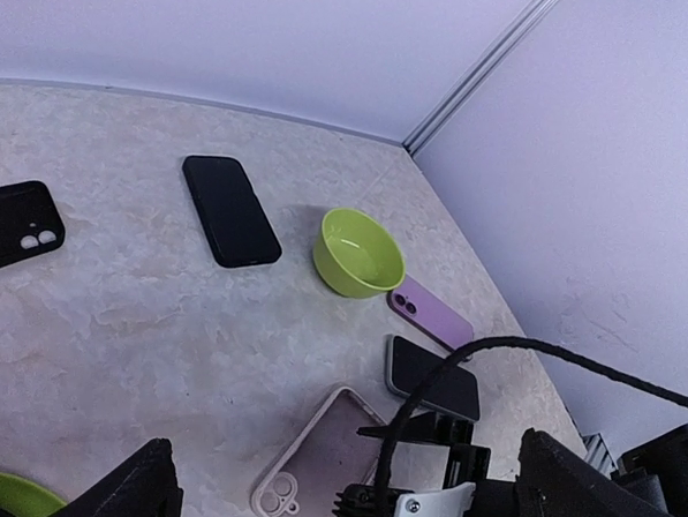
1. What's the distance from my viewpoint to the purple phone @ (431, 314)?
52.3 centimeters, roughly.
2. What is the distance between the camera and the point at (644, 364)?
About 56.5 centimeters from the camera.
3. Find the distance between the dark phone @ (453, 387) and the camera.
It's about 45.9 centimeters away.
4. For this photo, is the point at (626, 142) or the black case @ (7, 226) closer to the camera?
The black case @ (7, 226).
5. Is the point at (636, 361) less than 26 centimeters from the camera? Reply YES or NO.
NO.
